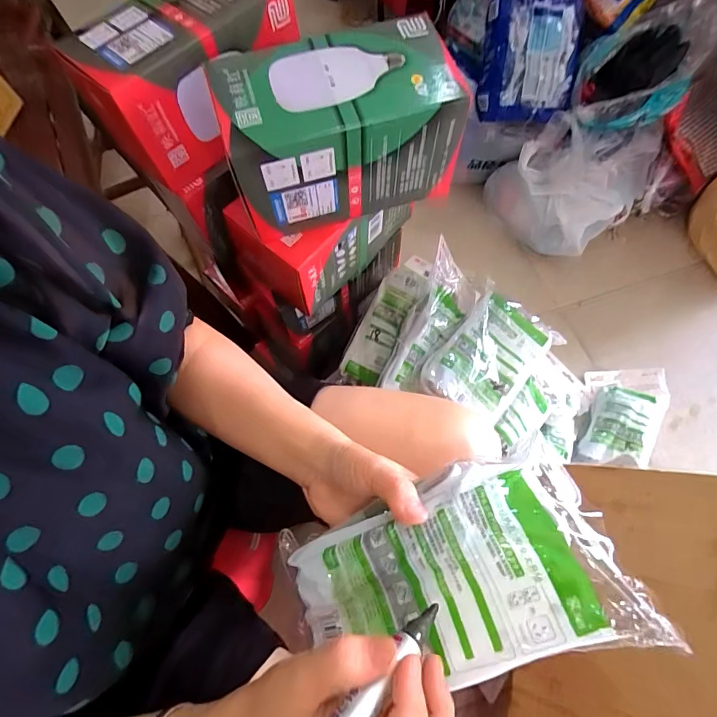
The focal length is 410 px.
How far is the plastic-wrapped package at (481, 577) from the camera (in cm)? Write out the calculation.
Edge pixels: (312, 639), (644, 585)
Physical span ≈ 21.7 cm
Span in the image = √((644 − 312)² + (639 − 585)²) = 336 px
Distance from the camera = focal length × physical span ÷ span in the image = 410 × 21.7 ÷ 336 = 26.5 cm
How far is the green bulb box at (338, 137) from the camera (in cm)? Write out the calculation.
Edge pixels: (225, 151), (470, 90)
Physical span ≈ 25.4 cm
Span in the image = √((470 − 225)² + (151 − 90)²) = 252 px
Distance from the camera = focal length × physical span ÷ span in the image = 410 × 25.4 ÷ 252 = 41.3 cm
